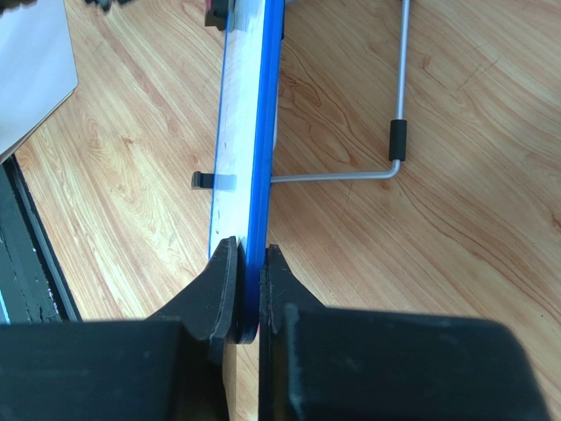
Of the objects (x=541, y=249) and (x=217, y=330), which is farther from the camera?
(x=541, y=249)

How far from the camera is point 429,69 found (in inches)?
10.15

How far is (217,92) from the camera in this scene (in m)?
0.353

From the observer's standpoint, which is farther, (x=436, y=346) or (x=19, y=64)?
(x=19, y=64)

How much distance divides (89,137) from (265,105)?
42.7cm

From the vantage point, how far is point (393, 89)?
26.9cm

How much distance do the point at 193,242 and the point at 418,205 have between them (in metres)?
0.205

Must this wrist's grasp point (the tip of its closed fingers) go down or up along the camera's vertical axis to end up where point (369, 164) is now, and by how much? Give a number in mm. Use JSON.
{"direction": "up", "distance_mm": 49}

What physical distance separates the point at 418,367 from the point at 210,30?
1.274ft

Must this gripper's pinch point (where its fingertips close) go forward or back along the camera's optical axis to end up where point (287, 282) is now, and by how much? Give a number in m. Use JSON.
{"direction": "back", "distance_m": 0.049}

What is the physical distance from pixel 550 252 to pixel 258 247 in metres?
0.188

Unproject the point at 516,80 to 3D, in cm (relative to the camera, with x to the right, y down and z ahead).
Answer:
(13.9, -7.6, 23.3)

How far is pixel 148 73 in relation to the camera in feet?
1.333

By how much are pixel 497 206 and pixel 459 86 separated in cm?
7.9

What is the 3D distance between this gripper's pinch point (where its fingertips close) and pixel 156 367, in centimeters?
11.6

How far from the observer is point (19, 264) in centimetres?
53.6

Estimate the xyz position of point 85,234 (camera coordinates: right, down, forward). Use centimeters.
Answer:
(-24.6, 3.1, 45.5)

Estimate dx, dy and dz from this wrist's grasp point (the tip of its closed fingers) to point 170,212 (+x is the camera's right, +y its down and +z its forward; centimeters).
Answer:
(-9.9, -1.5, 22.8)

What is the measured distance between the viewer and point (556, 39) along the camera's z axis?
0.225 meters

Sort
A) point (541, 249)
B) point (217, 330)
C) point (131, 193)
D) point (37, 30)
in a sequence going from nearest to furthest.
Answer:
point (217, 330), point (541, 249), point (131, 193), point (37, 30)

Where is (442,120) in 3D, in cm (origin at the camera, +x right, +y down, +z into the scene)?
(10.4, -5.8, 25.2)

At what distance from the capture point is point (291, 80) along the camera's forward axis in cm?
31.1

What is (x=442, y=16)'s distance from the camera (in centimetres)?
25.5

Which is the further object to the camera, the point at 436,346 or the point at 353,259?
the point at 353,259

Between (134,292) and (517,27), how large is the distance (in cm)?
39.6

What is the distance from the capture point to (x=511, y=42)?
235mm

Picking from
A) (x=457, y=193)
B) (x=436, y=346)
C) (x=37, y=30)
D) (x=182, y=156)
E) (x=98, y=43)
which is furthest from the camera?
(x=37, y=30)
